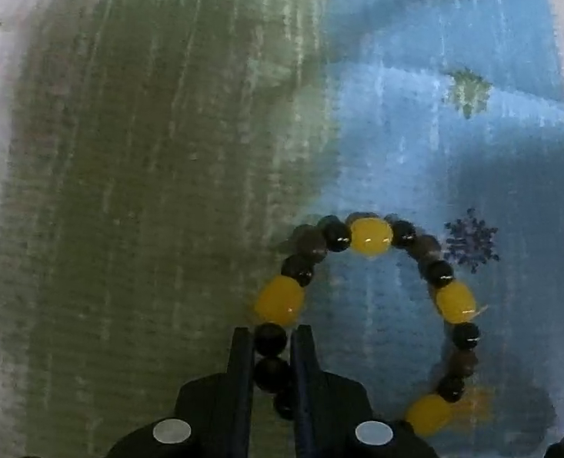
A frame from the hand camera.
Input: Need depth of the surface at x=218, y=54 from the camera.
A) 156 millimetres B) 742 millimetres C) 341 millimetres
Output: A) 156 millimetres
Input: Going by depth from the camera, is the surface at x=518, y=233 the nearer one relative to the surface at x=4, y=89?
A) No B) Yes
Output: A) No
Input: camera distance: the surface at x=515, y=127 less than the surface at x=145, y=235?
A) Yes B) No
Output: B) No
